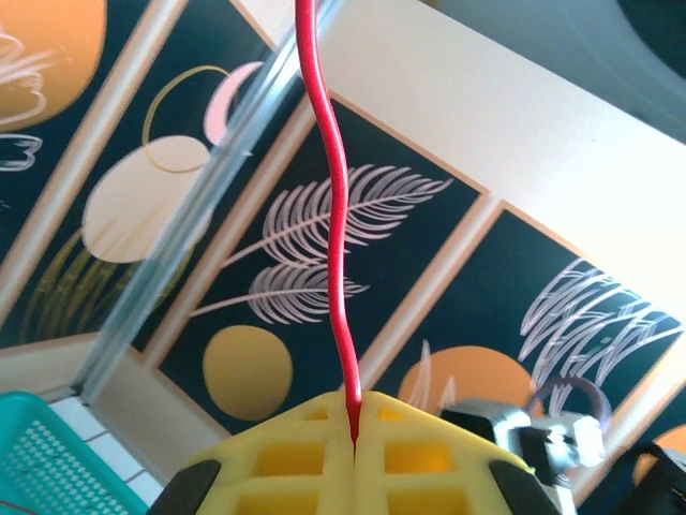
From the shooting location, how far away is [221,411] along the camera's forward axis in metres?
0.790

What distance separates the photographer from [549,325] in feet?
2.117

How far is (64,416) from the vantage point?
0.746m

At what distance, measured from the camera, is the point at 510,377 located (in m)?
0.661

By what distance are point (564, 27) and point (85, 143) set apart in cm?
240.8

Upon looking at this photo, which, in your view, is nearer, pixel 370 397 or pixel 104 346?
pixel 370 397

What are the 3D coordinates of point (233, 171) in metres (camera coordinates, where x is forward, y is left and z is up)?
(0.778, 0.198, 0.163)

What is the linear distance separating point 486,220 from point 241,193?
1.410ft

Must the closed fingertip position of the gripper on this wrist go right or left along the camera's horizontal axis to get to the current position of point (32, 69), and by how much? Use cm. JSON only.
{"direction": "left", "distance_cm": 31.8}

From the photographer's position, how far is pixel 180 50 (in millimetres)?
564

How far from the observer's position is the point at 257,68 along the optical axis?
0.714 metres

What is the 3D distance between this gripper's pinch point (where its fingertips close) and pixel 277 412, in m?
0.721

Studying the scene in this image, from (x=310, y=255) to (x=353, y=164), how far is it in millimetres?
174

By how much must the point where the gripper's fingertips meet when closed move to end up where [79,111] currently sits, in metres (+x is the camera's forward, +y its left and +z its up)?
(0.407, 0.313, 0.211)

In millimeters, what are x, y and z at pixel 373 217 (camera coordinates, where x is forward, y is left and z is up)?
(716, -55, 72)

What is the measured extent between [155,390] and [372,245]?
1.677 feet

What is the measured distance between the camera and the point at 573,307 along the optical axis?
25.05 inches

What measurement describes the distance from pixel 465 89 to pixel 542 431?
1.950ft

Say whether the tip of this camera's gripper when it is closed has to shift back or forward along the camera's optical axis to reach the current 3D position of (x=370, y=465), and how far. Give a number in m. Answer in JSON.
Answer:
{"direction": "back", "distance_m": 0.030}

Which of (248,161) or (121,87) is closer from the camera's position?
(121,87)

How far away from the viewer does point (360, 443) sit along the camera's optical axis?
0.069 metres

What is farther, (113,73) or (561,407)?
(561,407)

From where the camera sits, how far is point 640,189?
610 mm

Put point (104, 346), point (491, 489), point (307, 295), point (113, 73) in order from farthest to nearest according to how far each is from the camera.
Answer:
point (104, 346) > point (307, 295) > point (113, 73) > point (491, 489)

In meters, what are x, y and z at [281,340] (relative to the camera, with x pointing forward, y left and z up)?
(0.761, 0.107, -0.145)

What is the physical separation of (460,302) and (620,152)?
0.320 meters

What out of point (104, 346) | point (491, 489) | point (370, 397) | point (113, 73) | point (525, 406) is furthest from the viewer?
point (104, 346)
